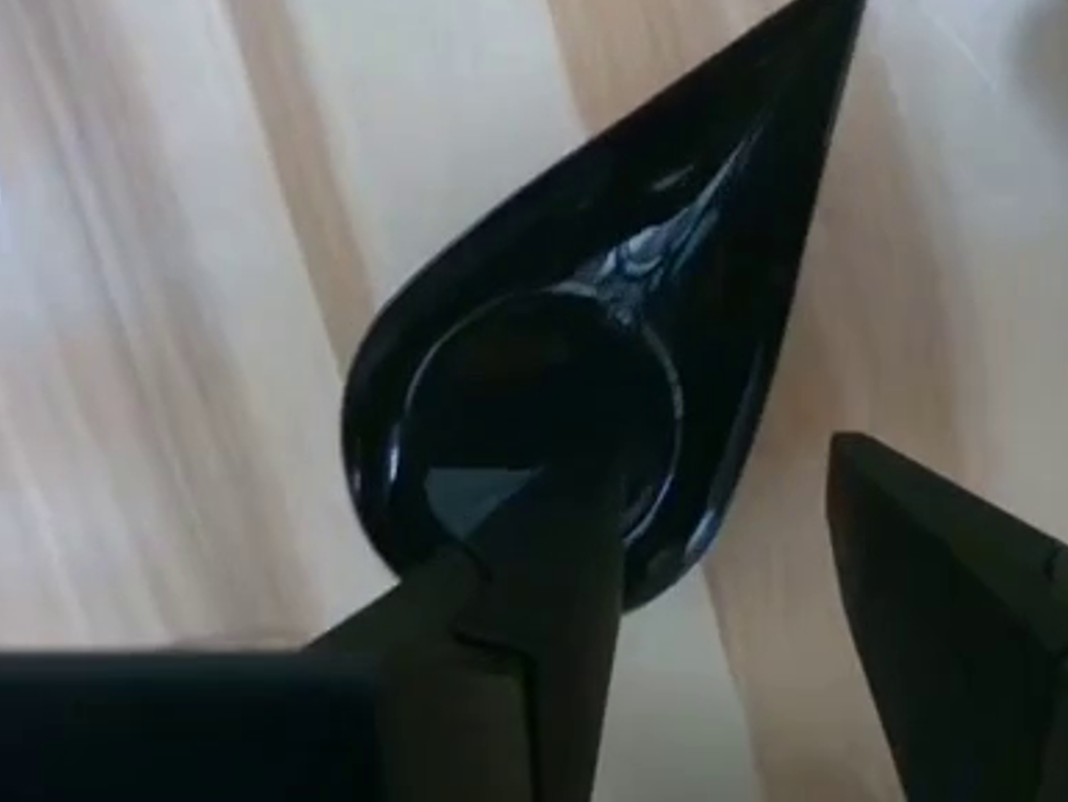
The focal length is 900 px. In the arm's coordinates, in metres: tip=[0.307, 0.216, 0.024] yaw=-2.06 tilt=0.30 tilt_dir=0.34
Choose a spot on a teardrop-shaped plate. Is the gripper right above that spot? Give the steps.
Teardrop-shaped plate: pixel (575, 339)
Spot straight below the gripper: (729, 459)
Gap right in the picture: about -0.018 m
Gap up in the picture: about 0.015 m
Picture right, in the arm's axes = (cos(yaw), sin(yaw)) = (cos(-2.06), sin(-2.06)) = (-0.470, -0.883)
Picture up, in the arm's axes = (-sin(yaw), cos(yaw)) = (0.883, -0.470)
Move = gap right * picture right + gap up * picture up = -0.018 * (-0.470, -0.883) + 0.015 * (0.883, -0.470) = (0.022, 0.009) m
Target = tip + move = (0.307, 0.216) + (0.022, 0.009) = (0.329, 0.225) m
Length of the move = sqrt(0.022^2 + 0.009^2) = 0.024 m
Lined up (within 0.02 m)? 0.024 >= 0.02, so no
